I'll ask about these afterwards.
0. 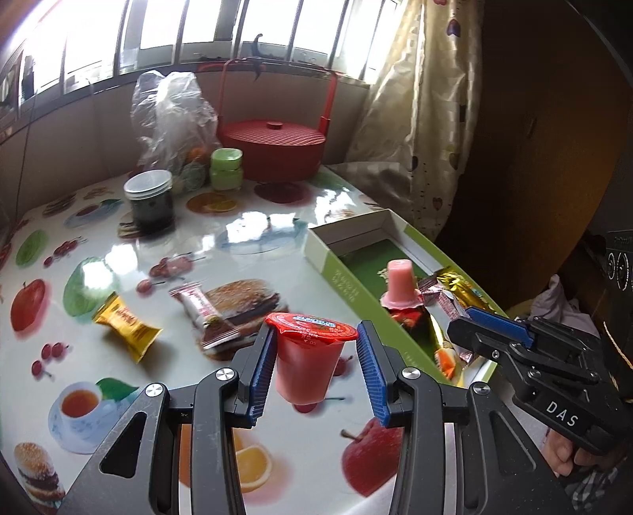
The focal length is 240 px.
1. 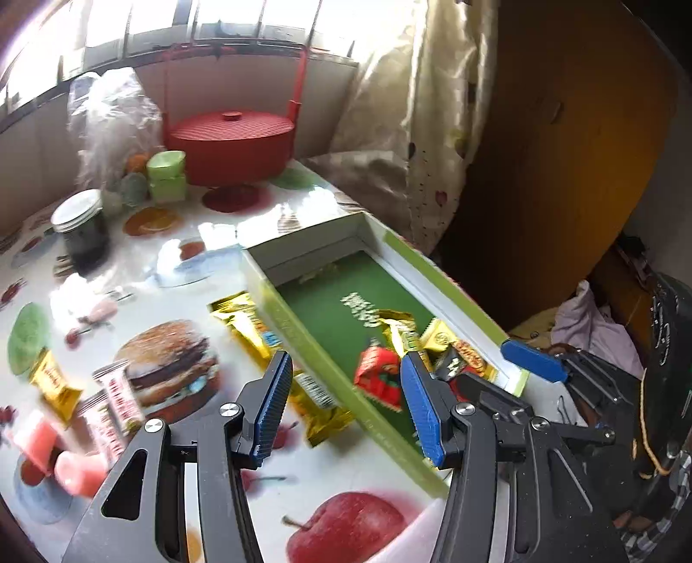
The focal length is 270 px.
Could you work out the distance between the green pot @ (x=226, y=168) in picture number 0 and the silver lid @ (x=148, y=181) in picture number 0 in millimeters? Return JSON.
{"value_mm": 124}
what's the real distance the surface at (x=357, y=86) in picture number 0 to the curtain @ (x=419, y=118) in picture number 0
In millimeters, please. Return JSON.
{"value_mm": 230}
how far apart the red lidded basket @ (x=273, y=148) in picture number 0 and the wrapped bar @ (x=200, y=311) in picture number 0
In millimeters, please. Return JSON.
{"value_mm": 299}
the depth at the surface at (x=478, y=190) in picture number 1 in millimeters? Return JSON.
{"value_mm": 764}
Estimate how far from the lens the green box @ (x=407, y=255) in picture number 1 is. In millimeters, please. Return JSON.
{"value_mm": 269}
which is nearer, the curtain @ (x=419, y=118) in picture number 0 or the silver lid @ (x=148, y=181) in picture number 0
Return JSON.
{"value": "silver lid"}
